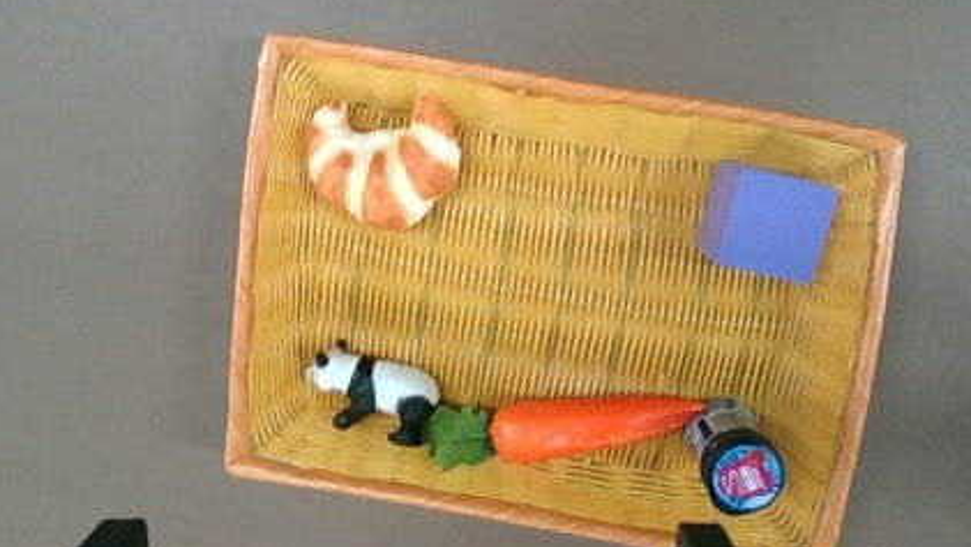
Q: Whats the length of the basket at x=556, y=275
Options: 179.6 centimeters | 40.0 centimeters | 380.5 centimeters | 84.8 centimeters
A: 40.0 centimeters
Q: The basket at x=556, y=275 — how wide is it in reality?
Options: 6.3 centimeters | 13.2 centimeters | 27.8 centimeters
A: 27.8 centimeters
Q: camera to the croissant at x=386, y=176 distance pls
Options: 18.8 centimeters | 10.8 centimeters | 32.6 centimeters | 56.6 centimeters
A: 56.6 centimeters
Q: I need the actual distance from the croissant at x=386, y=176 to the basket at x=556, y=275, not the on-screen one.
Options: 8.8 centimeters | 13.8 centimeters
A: 13.8 centimeters
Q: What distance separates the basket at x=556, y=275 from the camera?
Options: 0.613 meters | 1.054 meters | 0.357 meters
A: 0.613 meters
